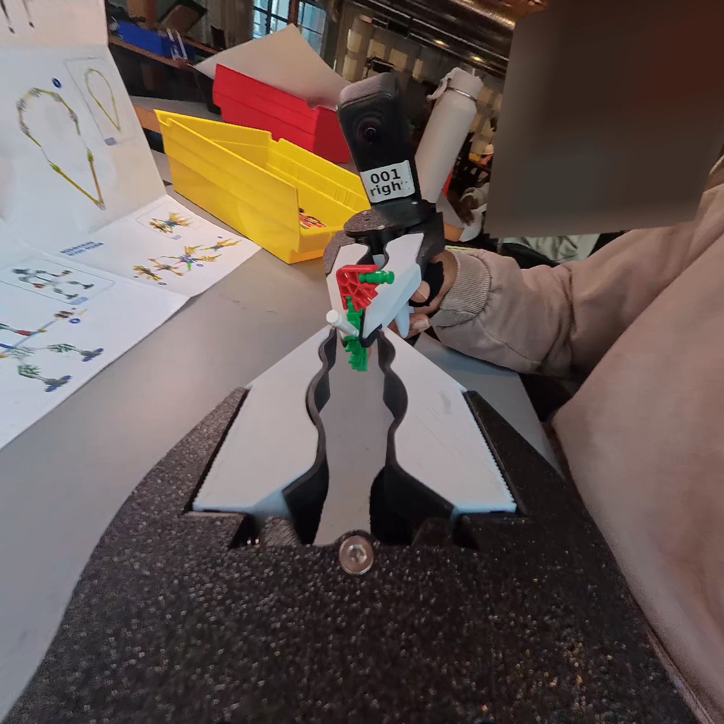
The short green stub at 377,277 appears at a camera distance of 142 millimetres.
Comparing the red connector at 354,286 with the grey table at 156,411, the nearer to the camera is the red connector.
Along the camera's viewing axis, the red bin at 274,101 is 657 millimetres out.
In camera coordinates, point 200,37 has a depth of 3423 millimetres.
